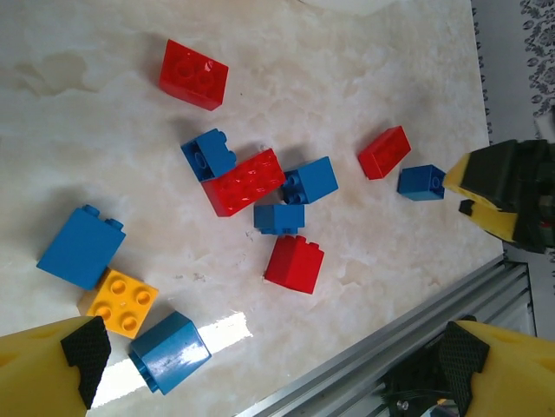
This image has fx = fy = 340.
After spinning the image a half circle, would the blue lego at (x=80, y=254) lie right or left of centre? Answer: Right
After a top-bottom mirror of this image, would the red lego at (x=192, y=77) sit in the right or left half? Answer: Left
Taking the top-left corner as the origin, which would have the maximum y pixel coordinate, the blue lego at (x=80, y=254) or the blue brick at (x=209, y=156)? Answer: The blue lego
Is it false or true that the blue lego at (x=80, y=254) lies on the side of the blue brick at (x=209, y=156) opposite the left? Answer: False
Would the red lego at (x=192, y=77) have to move rightward in the picture to reach its centre? Answer: Yes
